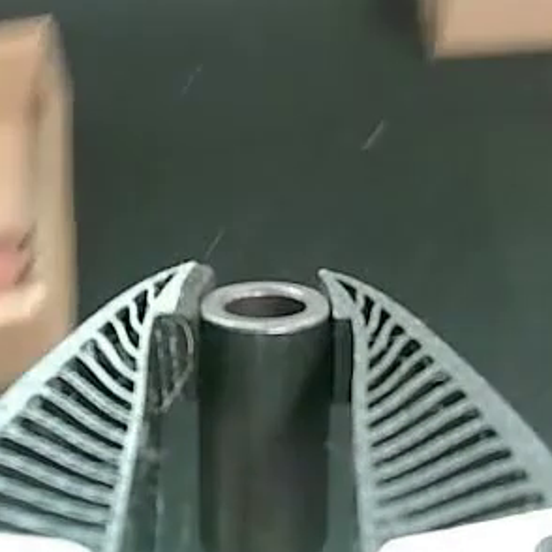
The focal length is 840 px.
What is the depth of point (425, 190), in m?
0.404
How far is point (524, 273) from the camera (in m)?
0.364
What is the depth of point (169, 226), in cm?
39.7
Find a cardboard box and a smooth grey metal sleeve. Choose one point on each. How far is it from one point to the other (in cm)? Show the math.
Cardboard box: at (483, 6), depth ~ 46.3 cm
Smooth grey metal sleeve: at (265, 331), depth ~ 11.9 cm
Difference in the image plane ~ 14.8 cm
Depth difference = 46.3 - 11.9 = 34.4 cm
Distance = sqrt(difference in the image plane**2 + depth difference**2) = sqrt(14.8**2 + 34.4**2) = 37.4 cm
